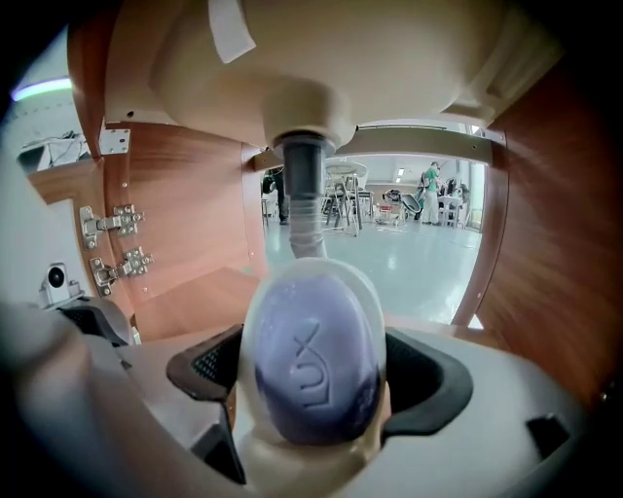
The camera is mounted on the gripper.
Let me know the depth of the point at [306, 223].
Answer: 128 mm
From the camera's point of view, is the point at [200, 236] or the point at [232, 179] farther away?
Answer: the point at [232, 179]
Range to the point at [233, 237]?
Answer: 349 mm
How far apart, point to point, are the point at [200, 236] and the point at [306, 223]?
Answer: 276 mm
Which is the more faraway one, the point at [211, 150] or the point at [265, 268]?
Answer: the point at [265, 268]
